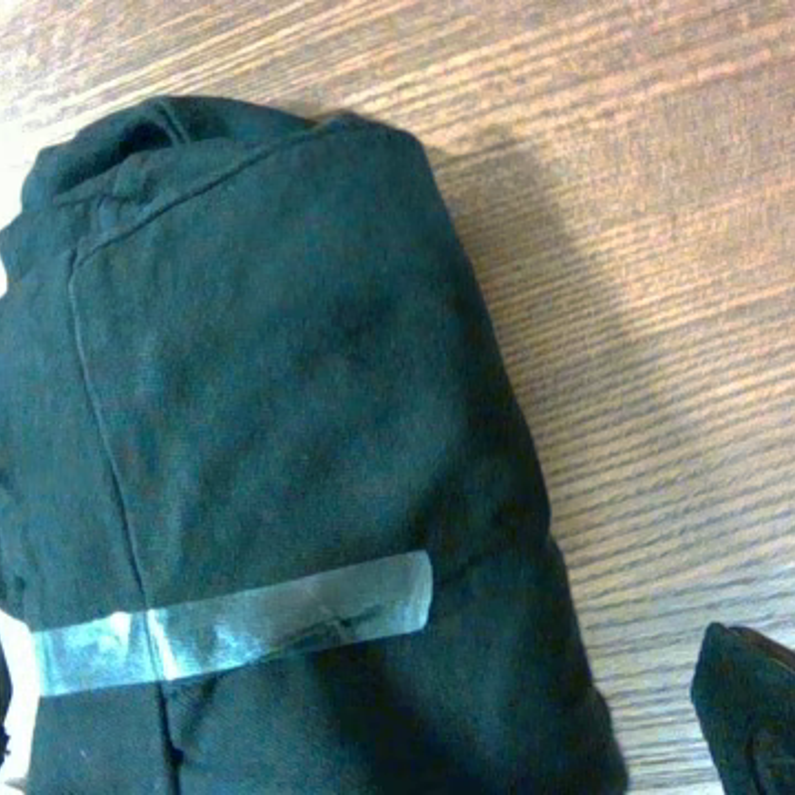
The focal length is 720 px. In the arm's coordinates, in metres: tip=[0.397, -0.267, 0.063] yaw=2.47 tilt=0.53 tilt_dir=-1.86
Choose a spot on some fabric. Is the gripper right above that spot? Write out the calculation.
Fabric: at (226, 418)
Spot straight below the gripper: (414, 595)
Error right in the image ≈ -0.035 m
Error up in the image ≈ 0.033 m
Image right, in the arm's axes = (cos(yaw), sin(yaw)) = (cos(2.47), sin(2.47)) = (-0.783, 0.622)
Image up, in the arm's axes = (-sin(yaw), cos(yaw)) = (-0.622, -0.783)
Move = error right * image right + error up * image up = -0.035 * (-0.783, 0.622) + 0.033 * (-0.622, -0.783) = (0.007, -0.048) m
Goal = tip + move = (0.397, -0.267) + (0.007, -0.048) = (0.404, -0.315) m
Distance to move = sqrt(0.007^2 + (-0.048)^2) = 0.049 m
Lined up (within 0.02 m)? 0.049 >= 0.02, so no
